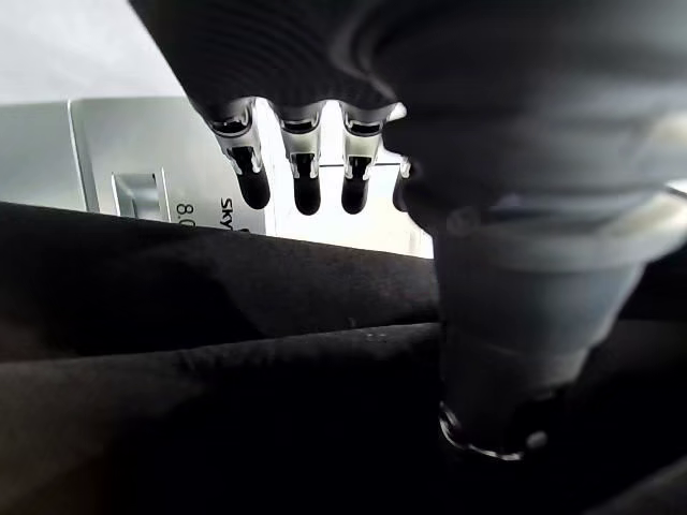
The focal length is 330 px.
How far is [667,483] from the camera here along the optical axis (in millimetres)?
86

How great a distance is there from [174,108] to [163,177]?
1.97 inches

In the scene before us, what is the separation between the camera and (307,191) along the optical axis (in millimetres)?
159

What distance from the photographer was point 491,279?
0.062 meters

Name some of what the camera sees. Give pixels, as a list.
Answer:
- black cloth (216,376)

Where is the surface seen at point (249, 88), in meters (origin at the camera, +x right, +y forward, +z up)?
(-0.023, 0.077, 0.044)

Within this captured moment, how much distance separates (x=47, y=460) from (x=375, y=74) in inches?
4.88

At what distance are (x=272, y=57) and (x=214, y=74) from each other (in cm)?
1.8

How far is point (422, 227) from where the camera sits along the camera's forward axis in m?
0.070

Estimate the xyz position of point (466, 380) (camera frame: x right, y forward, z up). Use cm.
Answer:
(2.8, 8.4, -2.5)

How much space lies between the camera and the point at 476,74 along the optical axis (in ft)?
0.151

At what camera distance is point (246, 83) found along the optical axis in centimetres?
7.6

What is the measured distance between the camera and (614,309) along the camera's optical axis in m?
0.063

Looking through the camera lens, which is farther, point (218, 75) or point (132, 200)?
point (132, 200)

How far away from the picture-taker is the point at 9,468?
0.085 m

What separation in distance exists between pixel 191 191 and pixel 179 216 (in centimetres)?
2.2

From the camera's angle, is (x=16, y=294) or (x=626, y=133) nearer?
(x=626, y=133)

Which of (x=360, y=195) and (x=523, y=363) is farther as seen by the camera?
(x=360, y=195)
